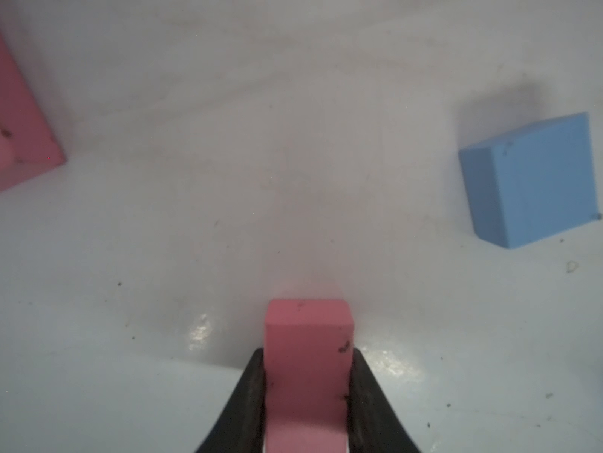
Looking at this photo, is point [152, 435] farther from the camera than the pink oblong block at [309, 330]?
yep
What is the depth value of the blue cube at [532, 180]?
6.9 centimeters
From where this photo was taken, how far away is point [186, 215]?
8.5 centimeters
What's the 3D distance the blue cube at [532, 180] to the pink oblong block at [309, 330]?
7.6 centimeters
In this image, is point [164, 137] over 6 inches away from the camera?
nope
